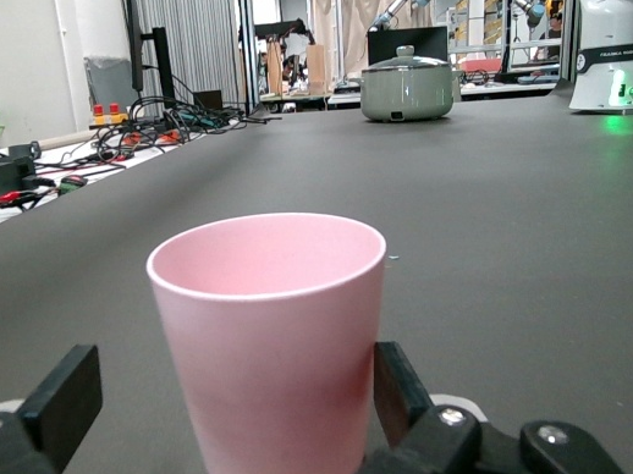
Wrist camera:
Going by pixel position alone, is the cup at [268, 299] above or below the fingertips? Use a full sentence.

In the photo, the cup at [268, 299] is above the fingertips.

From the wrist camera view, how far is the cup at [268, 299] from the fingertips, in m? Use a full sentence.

The Euclidean distance from the gripper fingertips to the cup at [268, 299] is 0.06 m.

